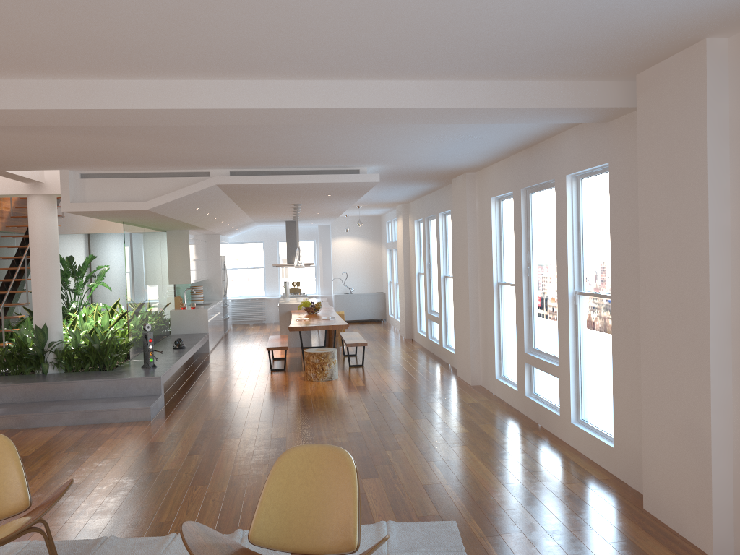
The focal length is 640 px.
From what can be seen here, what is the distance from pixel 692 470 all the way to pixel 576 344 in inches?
76.3

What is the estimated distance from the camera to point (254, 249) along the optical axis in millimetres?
16978

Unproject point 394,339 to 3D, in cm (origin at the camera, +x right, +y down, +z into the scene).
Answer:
(50, 124, 1288)

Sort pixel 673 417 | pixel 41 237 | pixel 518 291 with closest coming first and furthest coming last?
pixel 673 417, pixel 518 291, pixel 41 237

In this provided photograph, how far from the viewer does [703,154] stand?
136 inches

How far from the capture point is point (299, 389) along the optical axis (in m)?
8.25

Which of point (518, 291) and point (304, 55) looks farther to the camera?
point (518, 291)

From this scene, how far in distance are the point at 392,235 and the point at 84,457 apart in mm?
10020

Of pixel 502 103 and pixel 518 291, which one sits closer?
pixel 502 103

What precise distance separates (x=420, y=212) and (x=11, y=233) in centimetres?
703

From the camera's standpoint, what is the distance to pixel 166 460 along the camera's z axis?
5.49 m

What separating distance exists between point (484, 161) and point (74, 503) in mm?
5138

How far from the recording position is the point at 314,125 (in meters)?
4.89

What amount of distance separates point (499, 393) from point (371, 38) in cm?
514

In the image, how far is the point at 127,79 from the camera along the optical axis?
3834mm

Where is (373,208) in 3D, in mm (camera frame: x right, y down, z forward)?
(86, -1487, 13811)

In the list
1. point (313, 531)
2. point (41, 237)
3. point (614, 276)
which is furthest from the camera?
point (41, 237)

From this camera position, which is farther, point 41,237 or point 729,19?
point 41,237

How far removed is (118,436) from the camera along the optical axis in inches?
248

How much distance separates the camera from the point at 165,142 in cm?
541

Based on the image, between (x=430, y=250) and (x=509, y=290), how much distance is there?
4.02 metres

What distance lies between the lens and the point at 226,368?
32.8 feet

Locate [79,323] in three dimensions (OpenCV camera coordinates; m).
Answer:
(-4.06, 0.64, 8.94)
